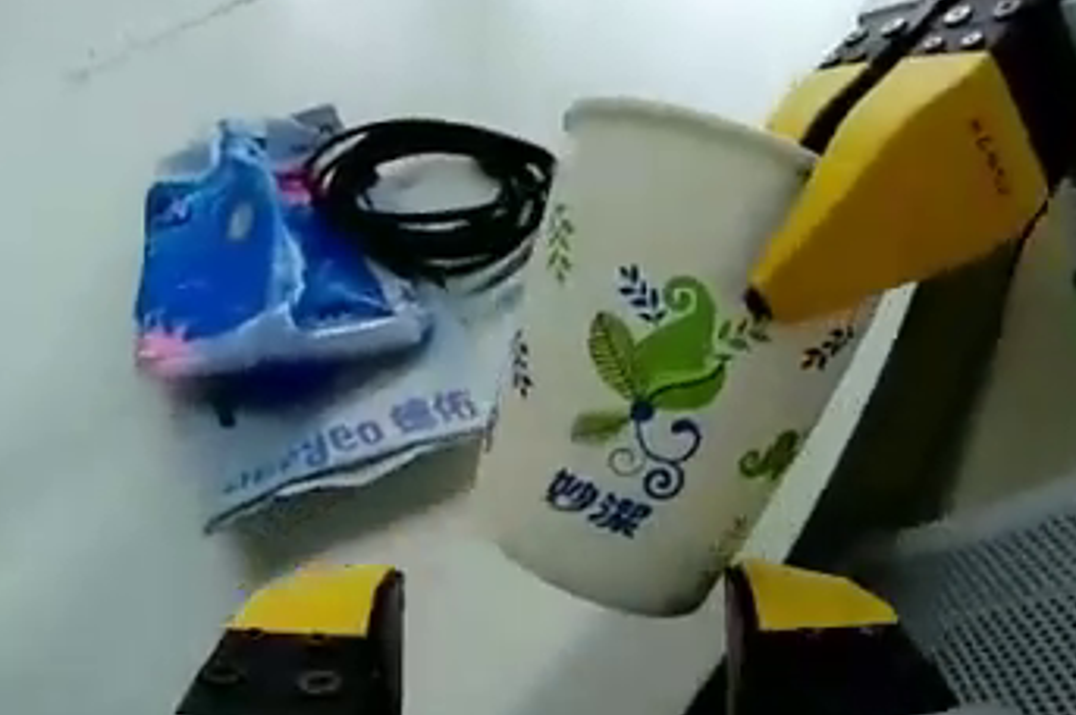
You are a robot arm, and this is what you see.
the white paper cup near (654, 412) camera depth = 3.9 in
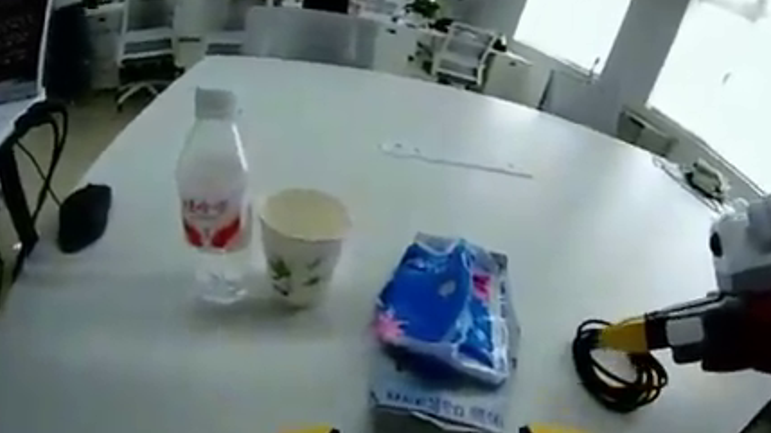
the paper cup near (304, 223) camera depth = 11.1 in
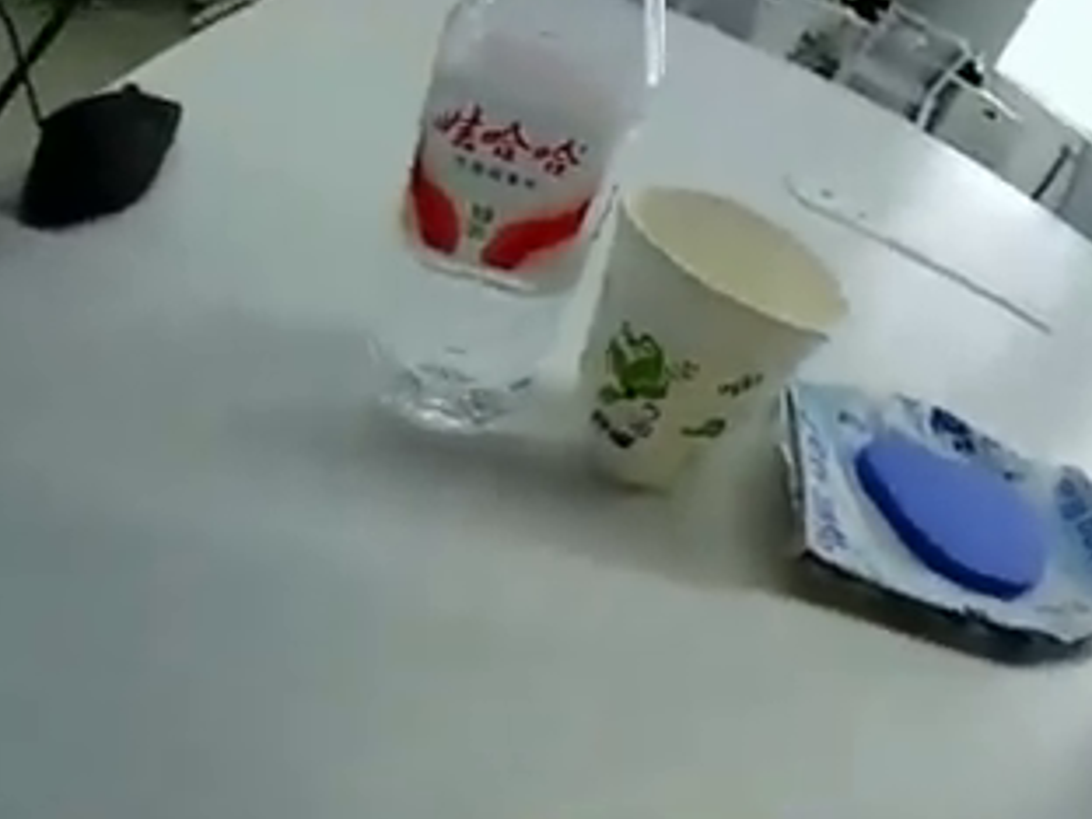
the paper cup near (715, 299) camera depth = 7.1 in
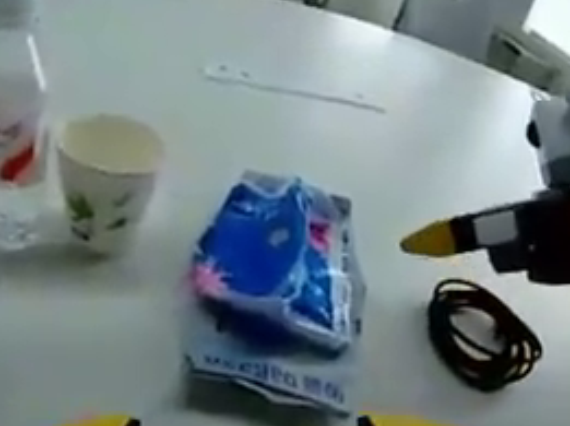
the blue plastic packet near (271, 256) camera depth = 12.7 in
